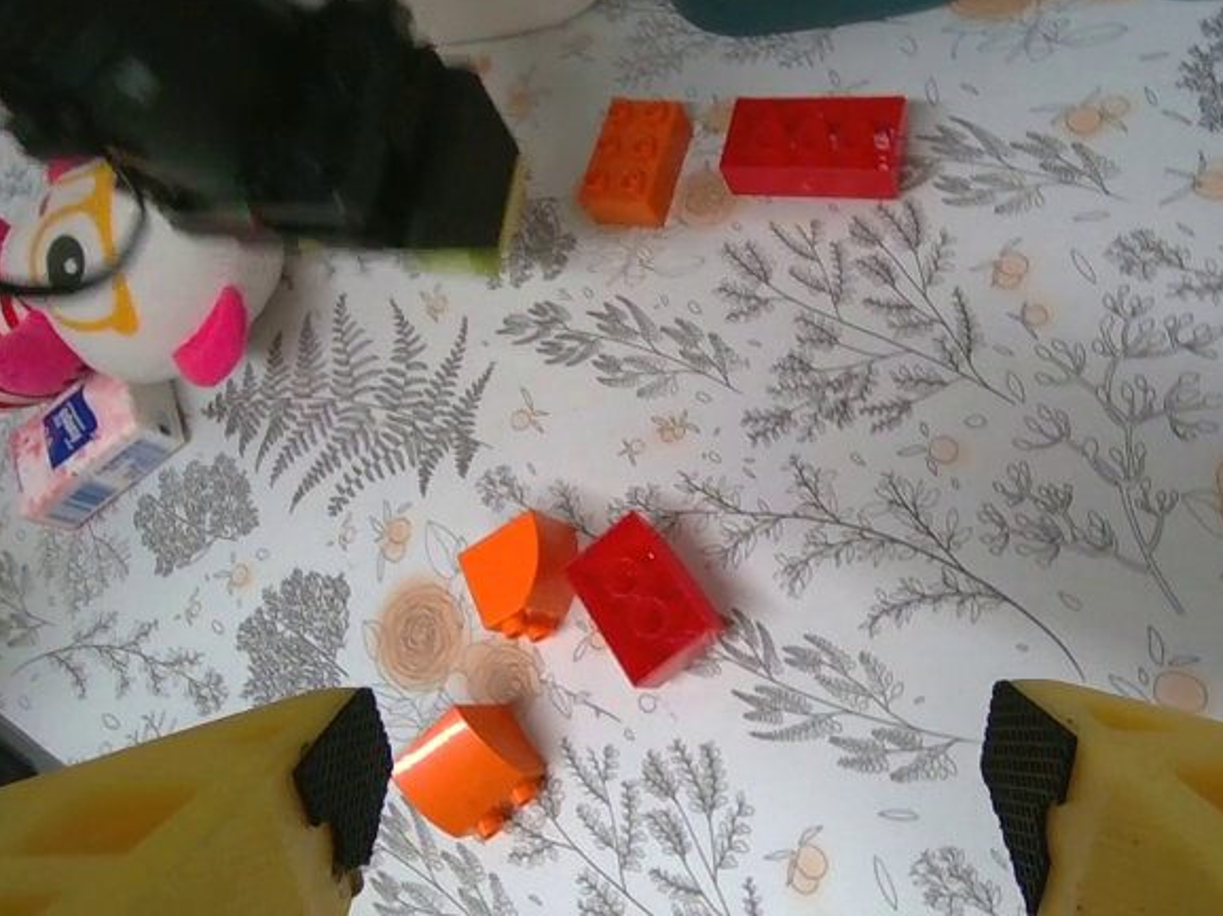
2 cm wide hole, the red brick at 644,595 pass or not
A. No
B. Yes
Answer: A
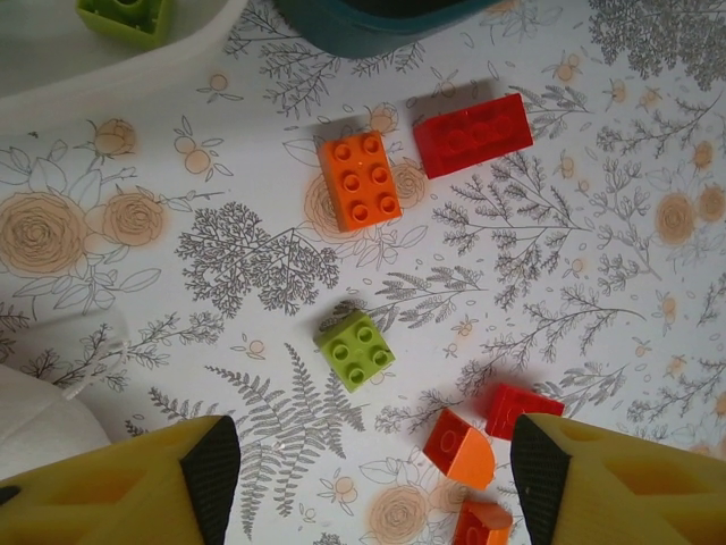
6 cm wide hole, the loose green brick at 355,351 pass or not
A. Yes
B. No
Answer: A
